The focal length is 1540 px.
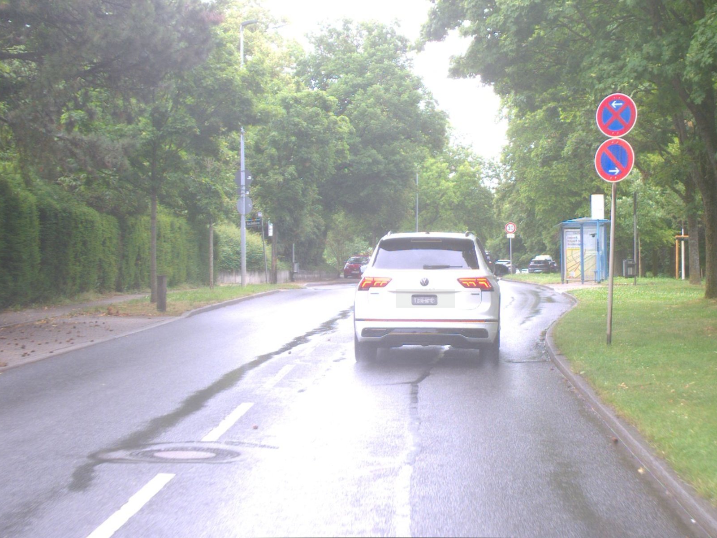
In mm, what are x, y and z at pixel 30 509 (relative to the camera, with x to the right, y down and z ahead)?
(-1821, 1330, 8551)

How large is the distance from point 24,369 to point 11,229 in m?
11.2

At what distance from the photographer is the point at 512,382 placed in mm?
16331

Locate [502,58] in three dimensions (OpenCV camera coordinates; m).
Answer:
(2.15, -3.12, 22.96)

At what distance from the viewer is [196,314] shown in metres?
30.3

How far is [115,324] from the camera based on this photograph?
25927 millimetres

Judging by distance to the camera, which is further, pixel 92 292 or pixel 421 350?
pixel 92 292

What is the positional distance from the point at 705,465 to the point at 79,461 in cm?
417

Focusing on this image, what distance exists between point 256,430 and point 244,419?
0.65 m

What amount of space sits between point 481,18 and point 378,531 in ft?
54.3

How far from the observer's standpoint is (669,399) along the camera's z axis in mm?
13459

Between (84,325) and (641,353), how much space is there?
35.6 ft

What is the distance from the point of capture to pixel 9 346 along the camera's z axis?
20987mm

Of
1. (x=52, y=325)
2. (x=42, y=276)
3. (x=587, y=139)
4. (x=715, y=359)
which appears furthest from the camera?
(x=587, y=139)

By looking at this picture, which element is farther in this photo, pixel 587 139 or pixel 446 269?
pixel 587 139

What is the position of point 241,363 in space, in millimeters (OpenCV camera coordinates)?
(-1431, 1148, 18776)

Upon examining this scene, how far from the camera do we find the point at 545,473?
10.1 meters

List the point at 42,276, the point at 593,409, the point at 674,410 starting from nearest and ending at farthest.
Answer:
1. the point at 674,410
2. the point at 593,409
3. the point at 42,276

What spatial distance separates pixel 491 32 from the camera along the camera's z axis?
74.6 feet

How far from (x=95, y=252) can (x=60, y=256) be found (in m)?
3.40

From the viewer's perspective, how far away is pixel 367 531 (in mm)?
7953

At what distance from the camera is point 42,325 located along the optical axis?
83.2 feet

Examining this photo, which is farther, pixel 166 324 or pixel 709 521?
pixel 166 324
